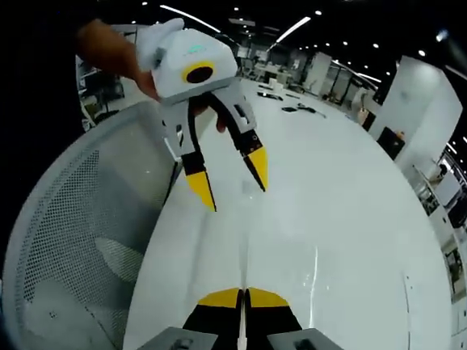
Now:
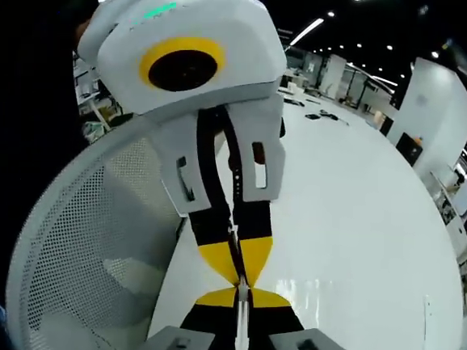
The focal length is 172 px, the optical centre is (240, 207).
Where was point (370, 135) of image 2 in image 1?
[349, 128]
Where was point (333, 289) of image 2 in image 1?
[301, 251]
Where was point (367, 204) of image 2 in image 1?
[336, 184]
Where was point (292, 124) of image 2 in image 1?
[269, 116]
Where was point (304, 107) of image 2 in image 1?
[282, 101]
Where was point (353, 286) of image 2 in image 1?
[322, 250]
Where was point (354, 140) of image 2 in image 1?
[329, 130]
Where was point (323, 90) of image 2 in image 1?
[307, 87]
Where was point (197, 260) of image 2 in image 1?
[179, 223]
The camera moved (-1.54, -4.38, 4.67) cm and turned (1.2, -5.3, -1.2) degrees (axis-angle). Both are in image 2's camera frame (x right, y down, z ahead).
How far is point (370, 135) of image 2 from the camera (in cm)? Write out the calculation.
In image 1: (349, 128)
Lens distortion: too large to triangulate
Estimated depth ~ 84.2 cm
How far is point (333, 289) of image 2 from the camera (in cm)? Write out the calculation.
In image 1: (301, 251)
Lens distortion: too large to triangulate
Estimated depth ~ 21.4 cm
